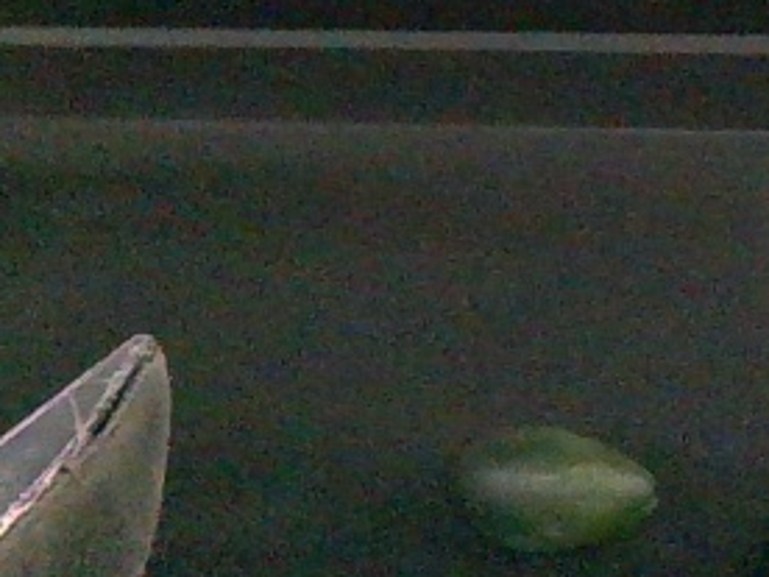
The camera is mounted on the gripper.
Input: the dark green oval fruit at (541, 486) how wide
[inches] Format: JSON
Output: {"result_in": 2.2}
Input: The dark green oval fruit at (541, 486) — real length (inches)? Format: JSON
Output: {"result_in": 3.7}
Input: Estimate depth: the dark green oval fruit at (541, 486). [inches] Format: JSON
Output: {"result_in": 20.7}
